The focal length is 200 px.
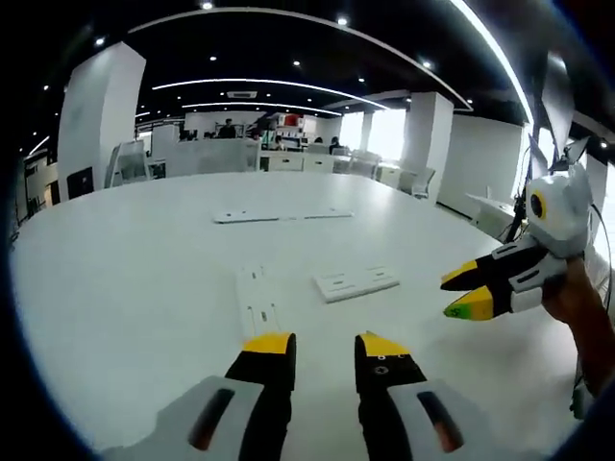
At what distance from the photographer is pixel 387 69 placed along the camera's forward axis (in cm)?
277.8

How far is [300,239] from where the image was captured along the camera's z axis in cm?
31.9

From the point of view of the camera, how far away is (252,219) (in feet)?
1.193

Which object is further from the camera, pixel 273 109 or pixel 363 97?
pixel 273 109

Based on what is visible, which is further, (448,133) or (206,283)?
(448,133)

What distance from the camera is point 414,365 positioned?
0.210ft

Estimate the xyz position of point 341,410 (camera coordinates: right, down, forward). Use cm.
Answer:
(1.4, 11.7, 9.9)

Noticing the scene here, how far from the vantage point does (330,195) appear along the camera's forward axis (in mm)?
590

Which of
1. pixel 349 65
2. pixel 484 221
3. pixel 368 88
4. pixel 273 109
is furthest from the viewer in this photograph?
pixel 273 109

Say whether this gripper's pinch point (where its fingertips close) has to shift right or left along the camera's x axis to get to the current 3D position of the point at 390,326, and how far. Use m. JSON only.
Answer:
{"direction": "right", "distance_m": 0.070}

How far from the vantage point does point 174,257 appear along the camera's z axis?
22.3cm

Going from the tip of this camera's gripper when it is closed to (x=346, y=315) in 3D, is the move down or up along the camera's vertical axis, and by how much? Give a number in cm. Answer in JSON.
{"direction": "down", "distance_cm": 2.5}

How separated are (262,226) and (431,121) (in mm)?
4181

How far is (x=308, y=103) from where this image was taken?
17.351ft

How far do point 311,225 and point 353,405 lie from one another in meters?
0.307

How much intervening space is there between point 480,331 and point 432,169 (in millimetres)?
3485

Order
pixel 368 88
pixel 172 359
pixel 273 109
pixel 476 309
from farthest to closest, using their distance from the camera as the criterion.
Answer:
pixel 273 109
pixel 368 88
pixel 476 309
pixel 172 359

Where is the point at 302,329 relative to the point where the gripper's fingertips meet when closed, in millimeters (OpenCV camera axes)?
(-14, 31, 40)

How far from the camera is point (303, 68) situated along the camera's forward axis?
3.245 m

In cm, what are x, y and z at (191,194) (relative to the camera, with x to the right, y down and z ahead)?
(-36.6, -12.1, 48.3)

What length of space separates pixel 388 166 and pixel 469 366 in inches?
116.64

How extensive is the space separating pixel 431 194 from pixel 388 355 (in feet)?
14.001

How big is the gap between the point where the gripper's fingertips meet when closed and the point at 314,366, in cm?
4.8

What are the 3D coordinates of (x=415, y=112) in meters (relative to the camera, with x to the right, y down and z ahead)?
(2.006, -2.632, 3.368)

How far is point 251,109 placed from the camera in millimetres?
4982

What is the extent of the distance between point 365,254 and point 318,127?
6032 mm

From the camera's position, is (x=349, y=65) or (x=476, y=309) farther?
(x=349, y=65)
